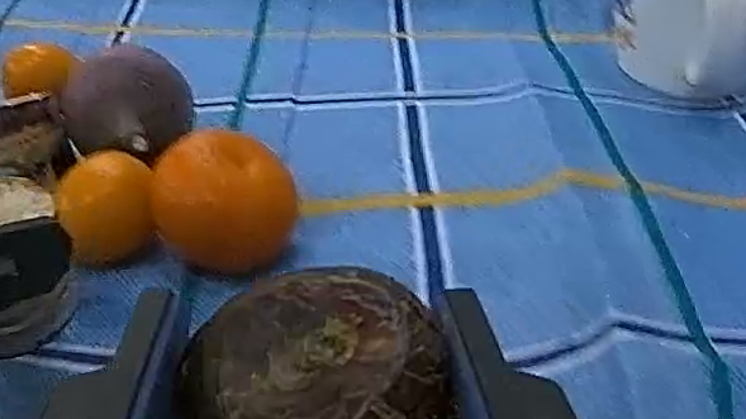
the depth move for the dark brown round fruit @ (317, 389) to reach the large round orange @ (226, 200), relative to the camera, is farther
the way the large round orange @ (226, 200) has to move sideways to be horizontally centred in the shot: right.
